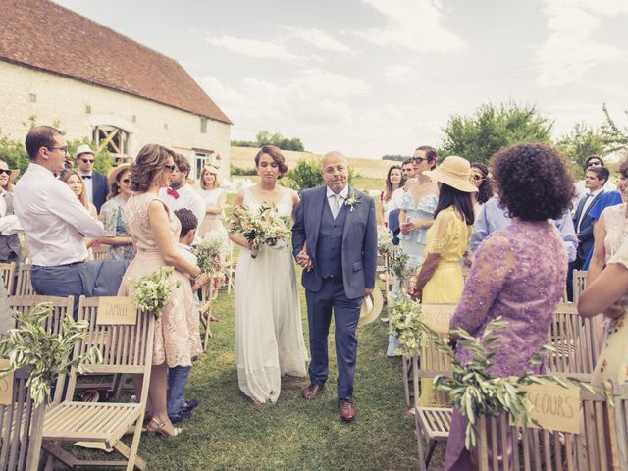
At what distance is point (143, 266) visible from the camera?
3.60 meters

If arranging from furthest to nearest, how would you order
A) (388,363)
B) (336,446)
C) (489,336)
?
(388,363)
(336,446)
(489,336)

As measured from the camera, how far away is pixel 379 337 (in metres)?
6.48

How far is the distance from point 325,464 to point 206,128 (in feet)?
101

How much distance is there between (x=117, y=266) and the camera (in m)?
4.70

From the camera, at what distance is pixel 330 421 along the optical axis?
4055mm

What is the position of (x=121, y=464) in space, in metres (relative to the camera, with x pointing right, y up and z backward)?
(-1.41, -1.68, -3.13)

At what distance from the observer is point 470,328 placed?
7.30 ft

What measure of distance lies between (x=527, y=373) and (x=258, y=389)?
313cm

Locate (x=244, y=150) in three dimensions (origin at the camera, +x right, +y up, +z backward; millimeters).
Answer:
(-9733, 11942, -60188)

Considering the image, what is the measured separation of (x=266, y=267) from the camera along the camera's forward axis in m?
4.58

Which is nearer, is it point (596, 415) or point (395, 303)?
point (596, 415)

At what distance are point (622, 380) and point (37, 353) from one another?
307 cm

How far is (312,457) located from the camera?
3.51 metres

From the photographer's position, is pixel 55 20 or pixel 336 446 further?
pixel 55 20

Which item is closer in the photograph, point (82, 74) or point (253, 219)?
point (253, 219)

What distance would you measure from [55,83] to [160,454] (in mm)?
20957

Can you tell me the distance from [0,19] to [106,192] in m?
17.3

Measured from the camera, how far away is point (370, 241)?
421cm

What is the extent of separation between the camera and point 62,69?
1975 centimetres

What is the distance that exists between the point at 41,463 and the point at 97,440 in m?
1.00

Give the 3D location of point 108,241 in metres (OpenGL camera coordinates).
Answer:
(-2.67, -0.08, -5.57)

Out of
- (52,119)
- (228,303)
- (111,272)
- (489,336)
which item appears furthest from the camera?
(52,119)
